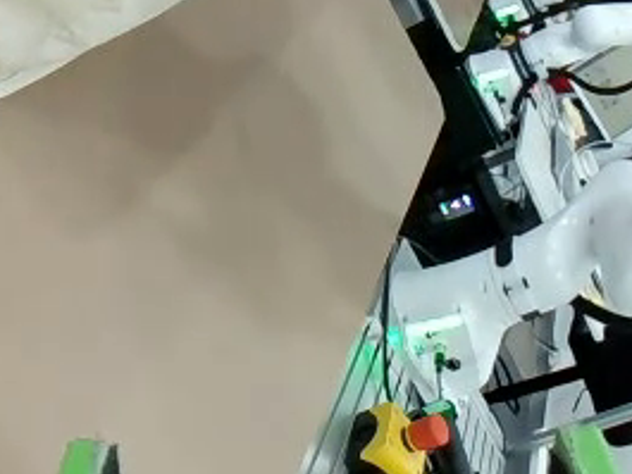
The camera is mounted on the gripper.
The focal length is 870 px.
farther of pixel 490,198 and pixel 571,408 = pixel 571,408
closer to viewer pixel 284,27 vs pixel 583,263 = pixel 284,27
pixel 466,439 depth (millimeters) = 1231
